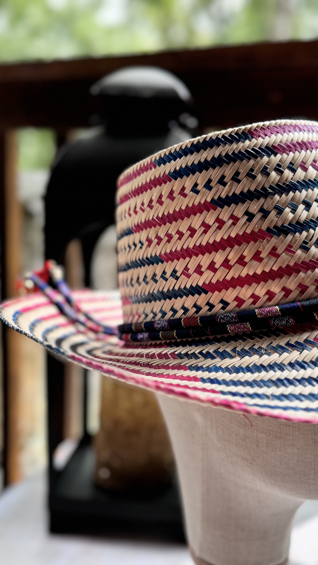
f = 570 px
depth from camera for the colorful textile cord seen at (65,297)
15.7 inches
Give me the range from the camera to the black metal lantern.
17.9 inches
If I'm looking through this camera, how far away is point (280,152)?
11.2 inches
How far away from the viewer does point (239,337) sit?
11.4 inches
Which object, point (266,72) or point (74,167), has more distance to the camera?
point (266,72)
